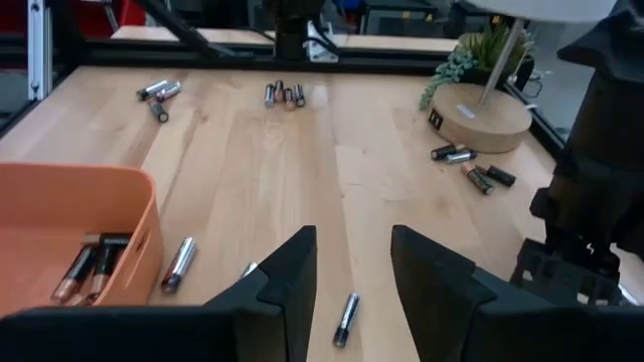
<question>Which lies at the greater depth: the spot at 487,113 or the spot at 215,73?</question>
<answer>the spot at 215,73</answer>
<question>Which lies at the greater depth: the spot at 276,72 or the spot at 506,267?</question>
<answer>the spot at 276,72</answer>
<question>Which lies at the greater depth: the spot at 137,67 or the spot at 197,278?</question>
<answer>the spot at 137,67</answer>
